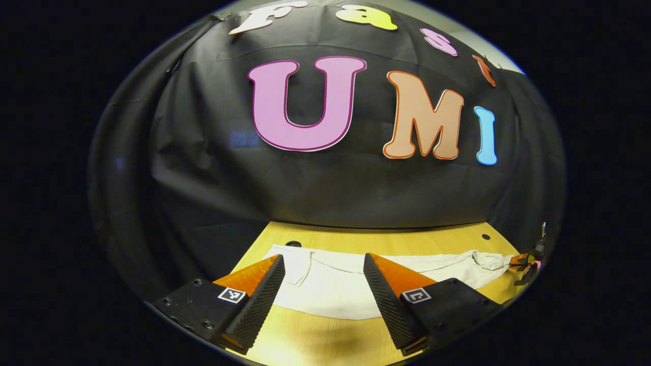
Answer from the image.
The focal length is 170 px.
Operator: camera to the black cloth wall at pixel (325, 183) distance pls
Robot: Depth: 478 millimeters.
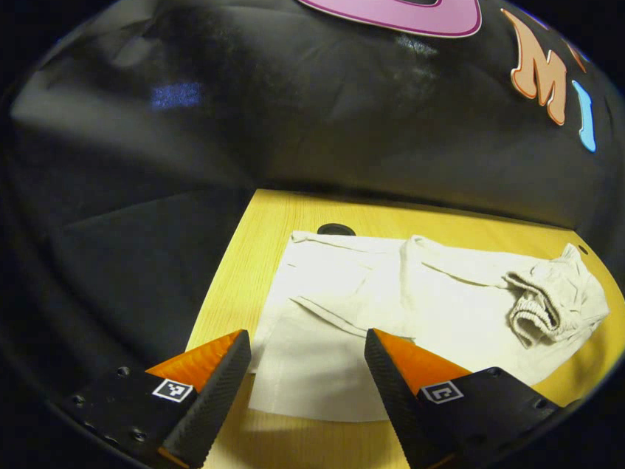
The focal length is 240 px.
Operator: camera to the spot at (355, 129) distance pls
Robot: Depth: 299 millimeters.
